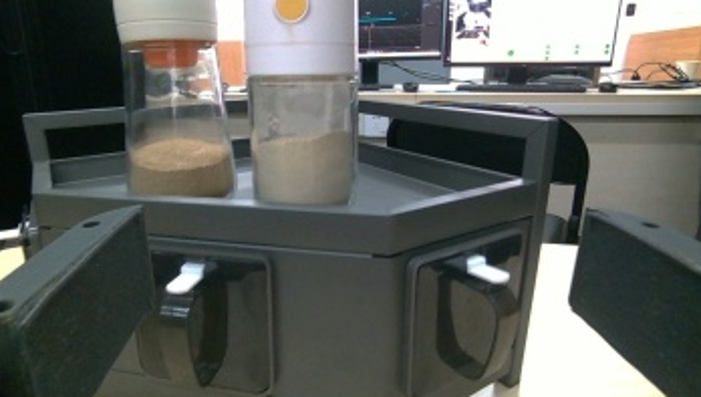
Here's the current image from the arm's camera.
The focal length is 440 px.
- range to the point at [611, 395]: 287 millimetres.
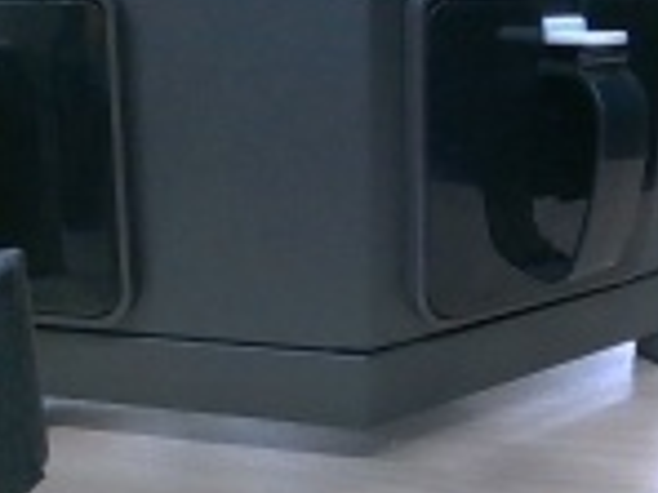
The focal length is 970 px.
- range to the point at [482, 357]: 241 millimetres.
